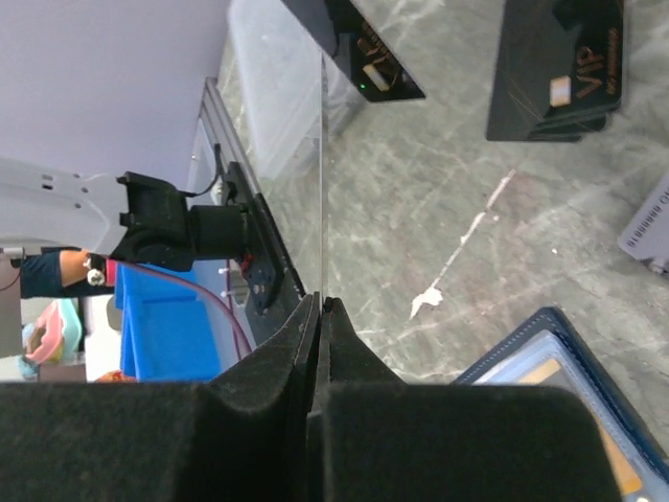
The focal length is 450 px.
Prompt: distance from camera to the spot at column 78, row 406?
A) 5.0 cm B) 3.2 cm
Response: B

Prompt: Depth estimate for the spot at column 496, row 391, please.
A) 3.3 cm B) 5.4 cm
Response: A

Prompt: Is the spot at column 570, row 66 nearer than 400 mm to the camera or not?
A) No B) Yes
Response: B

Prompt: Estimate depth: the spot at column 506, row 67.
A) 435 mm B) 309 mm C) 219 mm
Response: C

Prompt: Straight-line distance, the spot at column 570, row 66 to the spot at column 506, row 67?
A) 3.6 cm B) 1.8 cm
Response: A

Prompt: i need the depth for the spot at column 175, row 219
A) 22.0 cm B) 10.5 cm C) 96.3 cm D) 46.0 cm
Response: D

